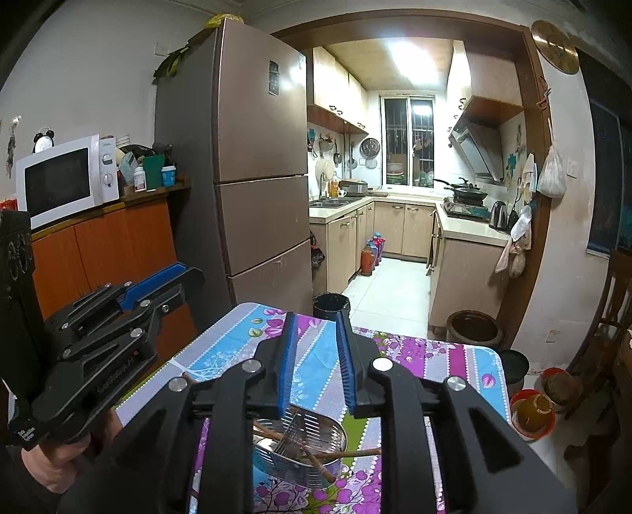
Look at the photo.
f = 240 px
Which is the closer of the two, point 363,309 or point 288,144? Answer in a sentence. -> Point 288,144 is nearer the lens.
what is distance of point 361,232 to the camera
Tell me briefly. -> Around 2.50 m.
which one is more distant point 174,257 or point 332,310
Answer in a sentence. -> Point 332,310 is further.
Looking at this photo, is point 247,328 farther from the camera than point 322,243? (yes/no) -> No
Any idea how far point 322,243 is from point 247,328? Tell me briefly. -> Around 1.20 m, point to point.
